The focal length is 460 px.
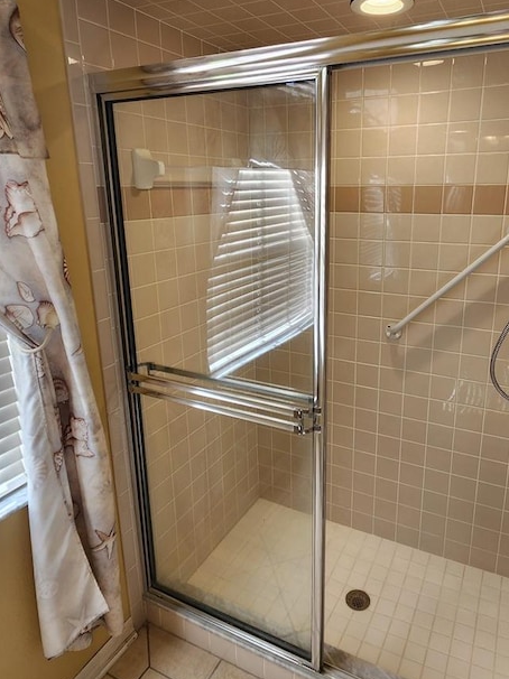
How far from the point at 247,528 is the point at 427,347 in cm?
105

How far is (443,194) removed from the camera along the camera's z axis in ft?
5.49

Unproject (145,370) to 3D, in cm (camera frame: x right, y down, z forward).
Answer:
(-37, 10, 165)

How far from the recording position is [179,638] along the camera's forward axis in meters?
1.83

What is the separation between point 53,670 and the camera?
154 centimetres

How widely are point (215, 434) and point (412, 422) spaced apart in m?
0.85

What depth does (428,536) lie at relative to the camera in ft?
6.95

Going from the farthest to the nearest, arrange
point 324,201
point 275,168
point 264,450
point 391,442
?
point 391,442 > point 264,450 > point 275,168 > point 324,201

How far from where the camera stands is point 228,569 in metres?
1.90

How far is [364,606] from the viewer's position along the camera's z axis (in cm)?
190

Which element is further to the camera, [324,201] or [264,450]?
[264,450]

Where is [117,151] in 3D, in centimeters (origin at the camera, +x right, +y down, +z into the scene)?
(-43, -59, 144)

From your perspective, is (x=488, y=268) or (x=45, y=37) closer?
(x=45, y=37)

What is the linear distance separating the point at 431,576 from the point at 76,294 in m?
1.84

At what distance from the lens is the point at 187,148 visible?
1539 millimetres

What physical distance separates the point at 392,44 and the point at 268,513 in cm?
164

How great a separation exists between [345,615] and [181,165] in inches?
70.9

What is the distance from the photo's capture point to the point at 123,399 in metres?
1.66

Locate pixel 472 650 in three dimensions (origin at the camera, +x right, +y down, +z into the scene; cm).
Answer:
(79, 112, 170)

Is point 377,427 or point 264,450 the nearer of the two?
point 264,450

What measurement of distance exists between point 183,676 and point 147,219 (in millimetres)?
1550

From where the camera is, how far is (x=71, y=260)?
138cm

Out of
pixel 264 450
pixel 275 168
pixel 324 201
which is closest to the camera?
pixel 324 201
